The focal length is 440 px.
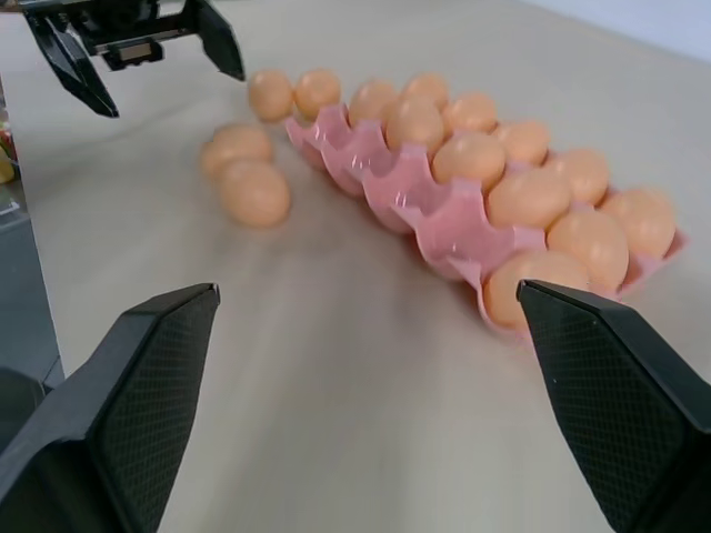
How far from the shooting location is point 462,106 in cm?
32.8

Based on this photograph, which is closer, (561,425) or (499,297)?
(561,425)

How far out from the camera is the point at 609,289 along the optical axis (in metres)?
0.214

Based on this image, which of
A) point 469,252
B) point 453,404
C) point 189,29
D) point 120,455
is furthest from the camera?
point 189,29

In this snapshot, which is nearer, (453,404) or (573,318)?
(573,318)

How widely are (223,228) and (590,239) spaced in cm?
20.9

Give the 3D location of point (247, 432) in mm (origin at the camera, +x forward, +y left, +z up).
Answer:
(181, 42, -69)

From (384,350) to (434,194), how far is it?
0.103 meters

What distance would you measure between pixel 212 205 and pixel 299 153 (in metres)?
0.088

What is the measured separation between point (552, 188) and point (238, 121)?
10.28 inches

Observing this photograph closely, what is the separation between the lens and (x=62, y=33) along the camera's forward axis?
0.248 m

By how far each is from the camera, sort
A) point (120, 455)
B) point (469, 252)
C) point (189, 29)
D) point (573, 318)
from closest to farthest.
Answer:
point (120, 455), point (573, 318), point (469, 252), point (189, 29)

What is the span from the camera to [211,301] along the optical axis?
9.8cm

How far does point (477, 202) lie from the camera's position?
0.250 metres

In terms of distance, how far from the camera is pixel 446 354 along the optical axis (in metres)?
0.212

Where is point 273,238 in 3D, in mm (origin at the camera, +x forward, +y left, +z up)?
(271, 46, 17)

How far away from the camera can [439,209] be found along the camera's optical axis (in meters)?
0.250

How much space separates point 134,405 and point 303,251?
0.666 ft

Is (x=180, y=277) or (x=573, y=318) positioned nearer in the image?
(x=573, y=318)

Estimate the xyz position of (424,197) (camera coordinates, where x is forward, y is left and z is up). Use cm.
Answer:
(26.7, -4.6, 4.2)

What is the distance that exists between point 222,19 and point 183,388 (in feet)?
0.913

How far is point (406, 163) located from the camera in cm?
27.8

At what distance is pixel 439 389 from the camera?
198mm
